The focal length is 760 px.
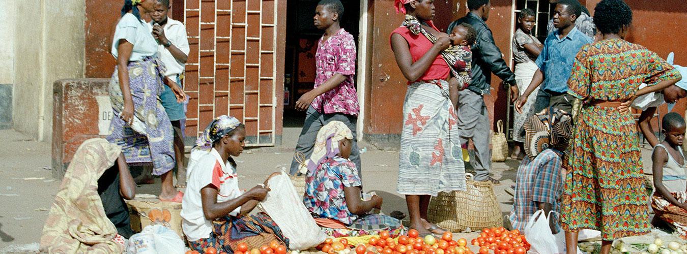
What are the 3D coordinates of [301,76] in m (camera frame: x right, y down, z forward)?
(-0.78, -0.93, 14.00)

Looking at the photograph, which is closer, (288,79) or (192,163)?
(192,163)

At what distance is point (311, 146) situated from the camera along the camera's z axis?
6.60 metres

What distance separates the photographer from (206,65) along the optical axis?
922 cm

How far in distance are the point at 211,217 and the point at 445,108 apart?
1.94 metres

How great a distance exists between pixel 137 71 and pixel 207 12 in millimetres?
3156

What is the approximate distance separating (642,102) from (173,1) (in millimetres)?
5446

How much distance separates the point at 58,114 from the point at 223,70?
237 centimetres

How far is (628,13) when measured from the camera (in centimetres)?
502

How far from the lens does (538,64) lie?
738 cm

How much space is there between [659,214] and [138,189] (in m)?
4.70

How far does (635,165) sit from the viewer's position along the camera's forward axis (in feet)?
16.3

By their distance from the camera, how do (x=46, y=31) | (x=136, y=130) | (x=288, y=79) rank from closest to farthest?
(x=136, y=130), (x=46, y=31), (x=288, y=79)

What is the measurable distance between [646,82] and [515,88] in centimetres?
371

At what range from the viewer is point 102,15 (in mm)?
8352

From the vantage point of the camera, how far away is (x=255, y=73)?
948 centimetres

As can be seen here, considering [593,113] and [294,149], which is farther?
[294,149]

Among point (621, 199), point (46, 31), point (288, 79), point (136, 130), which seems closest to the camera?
point (621, 199)

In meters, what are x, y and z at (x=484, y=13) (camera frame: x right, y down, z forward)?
(1.47, -1.19, 7.93)

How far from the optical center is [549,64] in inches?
284

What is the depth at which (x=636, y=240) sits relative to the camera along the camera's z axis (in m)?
6.02

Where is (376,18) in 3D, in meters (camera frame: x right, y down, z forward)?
(0.43, -1.42, 9.91)

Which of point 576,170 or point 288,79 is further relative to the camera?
point 288,79
